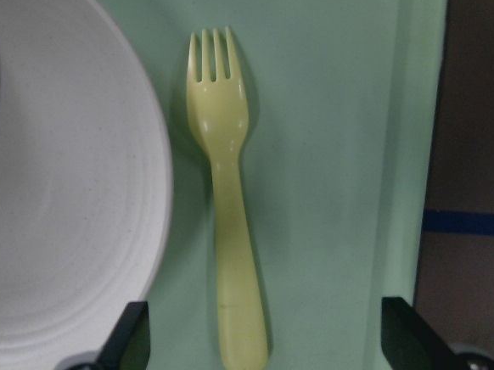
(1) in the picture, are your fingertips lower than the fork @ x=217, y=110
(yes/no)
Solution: Yes
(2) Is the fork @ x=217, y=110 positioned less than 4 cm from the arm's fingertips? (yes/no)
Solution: No
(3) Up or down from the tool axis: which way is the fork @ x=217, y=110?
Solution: Up
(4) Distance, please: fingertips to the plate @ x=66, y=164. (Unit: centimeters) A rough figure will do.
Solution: Approximately 11 cm
